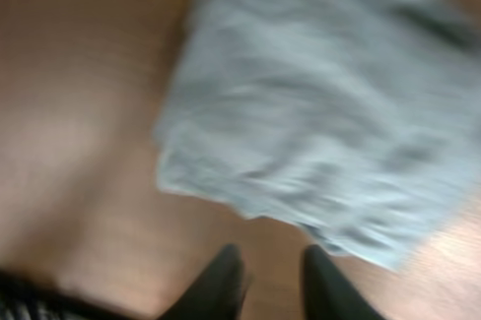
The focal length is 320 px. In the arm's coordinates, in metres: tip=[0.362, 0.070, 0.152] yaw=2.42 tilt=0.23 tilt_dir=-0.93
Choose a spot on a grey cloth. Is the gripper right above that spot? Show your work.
Grey cloth: pixel (353, 107)
Going straight down, the gripper lands at: (320, 111)
Error right in the picture ≈ 0.024 m
Error up in the picture ≈ 0.006 m
Picture right, in the arm's axes = (cos(yaw), sin(yaw)) = (cos(2.42), sin(2.42)) = (-0.751, 0.661)
Picture up, in the arm's axes = (-sin(yaw), cos(yaw)) = (-0.661, -0.751)
Move = error right × picture right + error up × picture up = 0.024 × (-0.751, 0.661) + 0.006 × (-0.661, -0.751) = (-0.022, 0.011) m
New position = tip + move = (0.362, 0.070) + (-0.022, 0.011) = (0.340, 0.081) m
Length of the move = √((-0.022)² + 0.011²) = 0.025 m
Lined up (within 0.02 m)? 0.025 ≥ 0.02, so no
